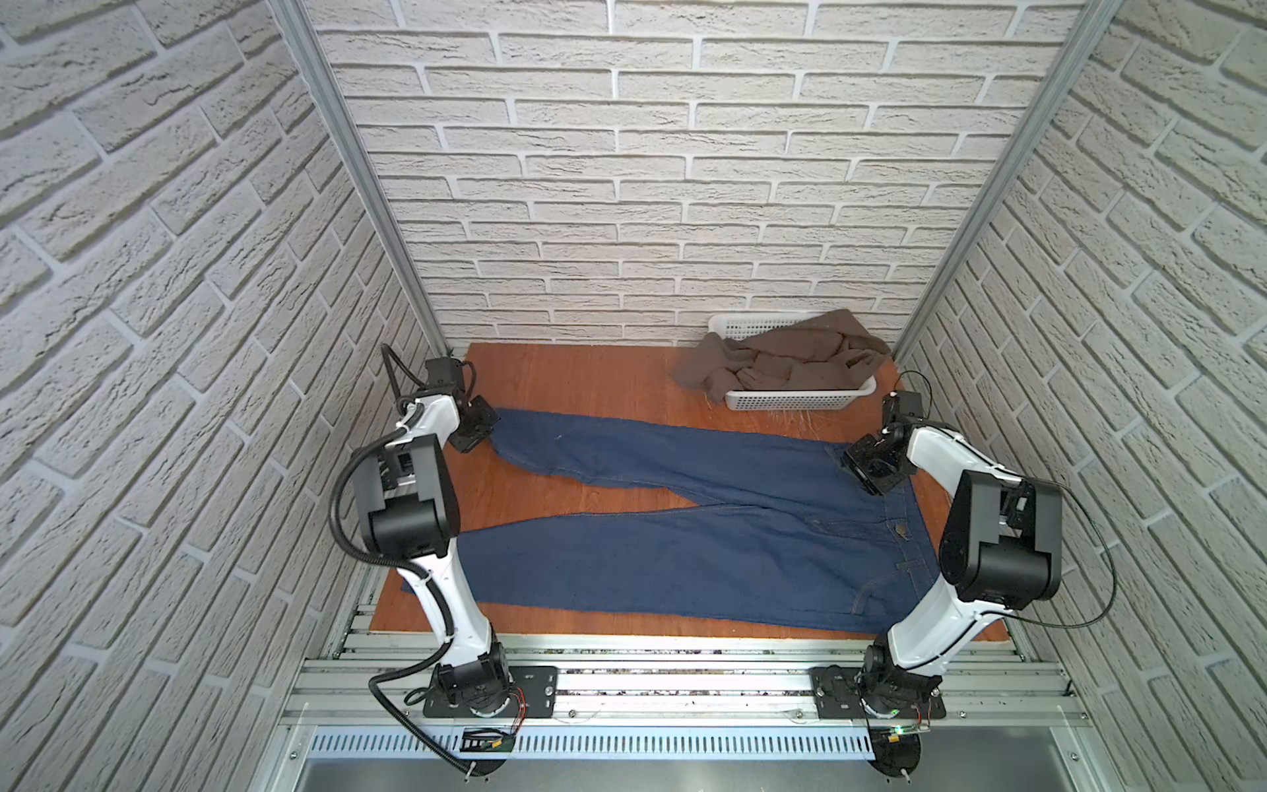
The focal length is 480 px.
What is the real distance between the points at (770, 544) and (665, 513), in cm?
20.9
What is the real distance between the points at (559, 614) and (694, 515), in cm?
30.8
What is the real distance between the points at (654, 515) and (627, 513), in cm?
5.4
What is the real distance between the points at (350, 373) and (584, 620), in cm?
62.1
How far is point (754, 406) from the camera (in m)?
1.098
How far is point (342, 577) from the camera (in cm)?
86.9
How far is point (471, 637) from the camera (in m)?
0.626
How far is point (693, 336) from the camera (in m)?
1.244
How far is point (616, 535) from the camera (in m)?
0.941
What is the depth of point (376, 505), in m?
0.535
